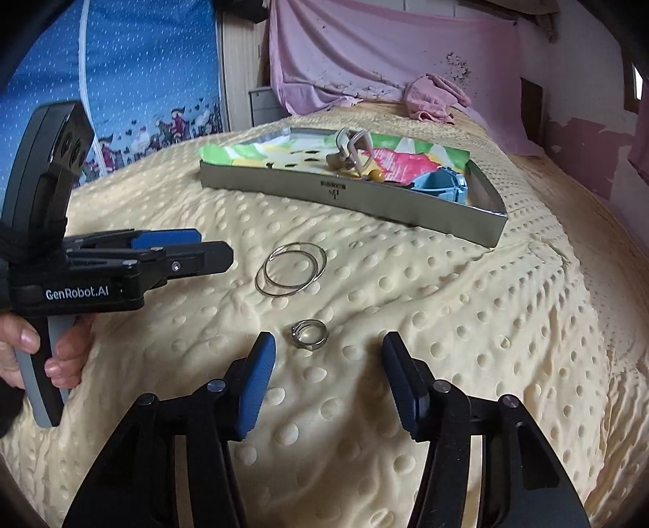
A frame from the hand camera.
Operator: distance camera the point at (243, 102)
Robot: It's roughly 1191 millimetres from the lens.
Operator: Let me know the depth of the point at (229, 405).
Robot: Approximately 71 millimetres.
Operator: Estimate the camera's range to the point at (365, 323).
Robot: It's roughly 132 millimetres from the lens.
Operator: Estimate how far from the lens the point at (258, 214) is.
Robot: It's roughly 213 millimetres from the lens.
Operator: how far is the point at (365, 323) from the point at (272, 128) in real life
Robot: The distance is about 522 millimetres.
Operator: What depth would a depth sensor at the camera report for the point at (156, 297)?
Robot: Its depth is about 153 millimetres.
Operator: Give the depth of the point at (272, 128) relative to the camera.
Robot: It's 487 millimetres away.
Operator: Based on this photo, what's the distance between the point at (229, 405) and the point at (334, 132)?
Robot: Somewhere around 454 millimetres.
